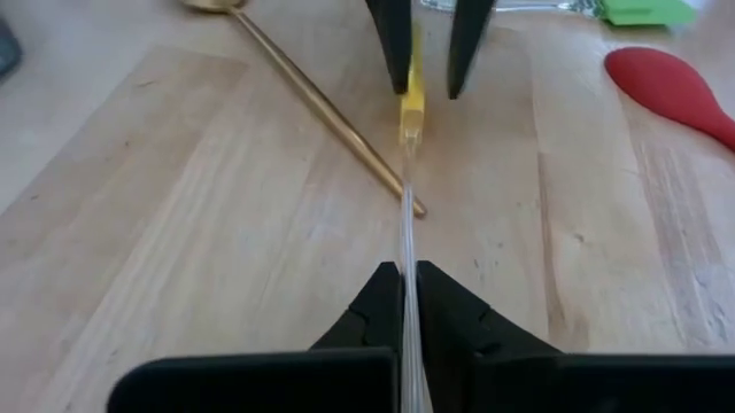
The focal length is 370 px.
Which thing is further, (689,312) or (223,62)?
(223,62)

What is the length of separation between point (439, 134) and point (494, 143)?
2.5 centimetres

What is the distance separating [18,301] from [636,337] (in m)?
0.192

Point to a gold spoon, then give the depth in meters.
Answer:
(322, 109), 0.163 meters

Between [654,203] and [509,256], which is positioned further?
[654,203]

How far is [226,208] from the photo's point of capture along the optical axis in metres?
0.133

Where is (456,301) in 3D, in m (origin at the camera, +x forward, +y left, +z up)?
(0.078, -0.018, -0.019)

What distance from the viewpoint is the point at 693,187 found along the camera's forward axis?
0.160m

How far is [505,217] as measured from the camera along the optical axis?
142mm

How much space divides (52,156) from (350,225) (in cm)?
11.6

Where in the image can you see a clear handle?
(404, 230)

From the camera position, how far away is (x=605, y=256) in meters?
0.137

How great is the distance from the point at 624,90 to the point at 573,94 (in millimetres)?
31

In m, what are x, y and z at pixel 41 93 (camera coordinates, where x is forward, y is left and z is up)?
(0.155, 0.139, 0.050)

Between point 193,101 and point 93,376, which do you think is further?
point 193,101

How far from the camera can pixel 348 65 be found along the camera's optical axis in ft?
0.605

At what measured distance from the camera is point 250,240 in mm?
127

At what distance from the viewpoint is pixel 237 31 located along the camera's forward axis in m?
0.192

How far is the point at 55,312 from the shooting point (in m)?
0.108
